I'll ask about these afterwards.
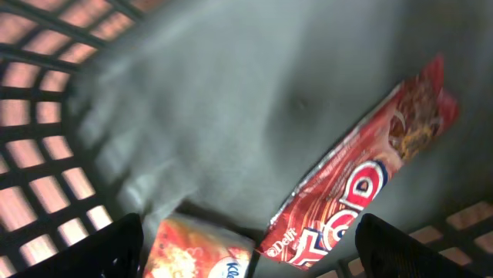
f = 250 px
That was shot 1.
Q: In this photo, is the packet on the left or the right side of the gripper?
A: right
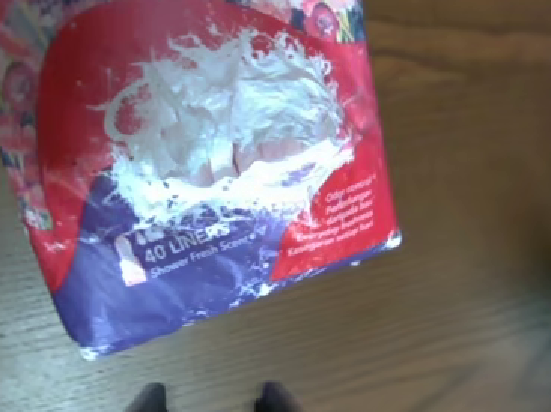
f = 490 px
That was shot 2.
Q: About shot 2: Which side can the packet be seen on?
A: left
